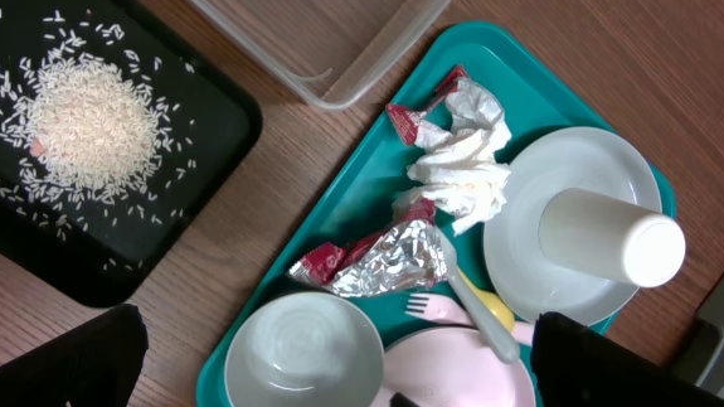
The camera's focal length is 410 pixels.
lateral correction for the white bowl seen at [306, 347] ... left
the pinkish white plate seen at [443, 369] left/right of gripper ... right
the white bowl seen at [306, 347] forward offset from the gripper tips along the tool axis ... 18.1 cm
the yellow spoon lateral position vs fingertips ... right: 13.4 cm
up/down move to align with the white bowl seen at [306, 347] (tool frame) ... down: 20.7 cm
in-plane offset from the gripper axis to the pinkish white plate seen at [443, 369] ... right: 9.6 cm / down: 24.7 cm
